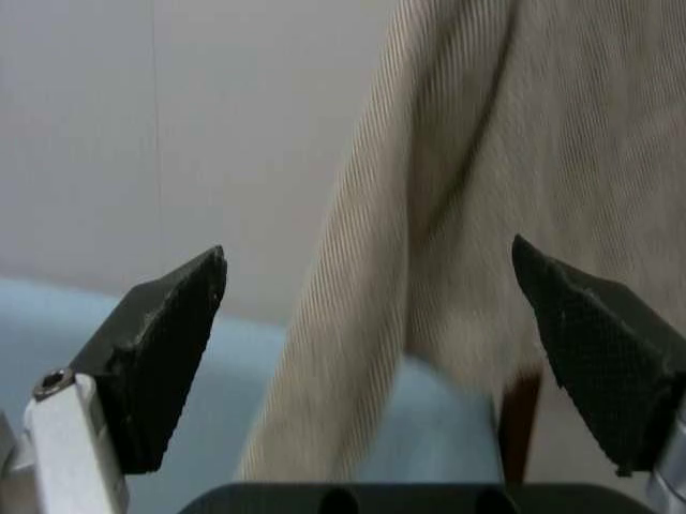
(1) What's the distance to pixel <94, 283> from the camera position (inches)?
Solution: 29.8 inches.
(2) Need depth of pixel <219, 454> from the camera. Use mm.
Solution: 611 millimetres.
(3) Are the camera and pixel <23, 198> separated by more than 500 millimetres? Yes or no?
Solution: Yes.
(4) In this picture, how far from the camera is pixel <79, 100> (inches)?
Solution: 26.6 inches.
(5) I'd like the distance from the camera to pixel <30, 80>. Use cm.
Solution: 68.5 centimetres.
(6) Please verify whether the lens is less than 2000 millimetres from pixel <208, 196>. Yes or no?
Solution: Yes.
